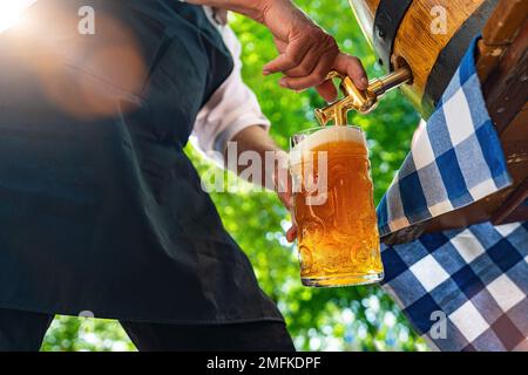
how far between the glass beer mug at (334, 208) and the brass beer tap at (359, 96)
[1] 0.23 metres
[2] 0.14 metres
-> [2] 0.14 metres
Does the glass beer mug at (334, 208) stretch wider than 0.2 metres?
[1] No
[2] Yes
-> [1] No
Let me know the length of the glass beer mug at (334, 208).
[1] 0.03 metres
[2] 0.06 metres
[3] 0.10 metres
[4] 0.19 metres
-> [4] 0.19 metres
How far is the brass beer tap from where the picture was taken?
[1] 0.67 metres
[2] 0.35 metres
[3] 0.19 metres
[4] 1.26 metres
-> [4] 1.26 metres
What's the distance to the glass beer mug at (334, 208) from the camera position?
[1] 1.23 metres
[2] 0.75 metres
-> [1] 1.23 metres
